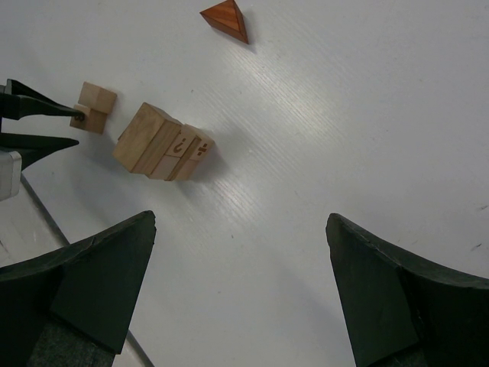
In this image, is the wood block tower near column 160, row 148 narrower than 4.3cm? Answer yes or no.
No
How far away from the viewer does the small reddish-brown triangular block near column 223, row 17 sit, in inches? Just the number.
12.9
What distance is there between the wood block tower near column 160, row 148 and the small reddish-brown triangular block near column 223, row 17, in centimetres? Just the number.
16.6
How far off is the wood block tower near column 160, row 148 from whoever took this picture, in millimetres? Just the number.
281
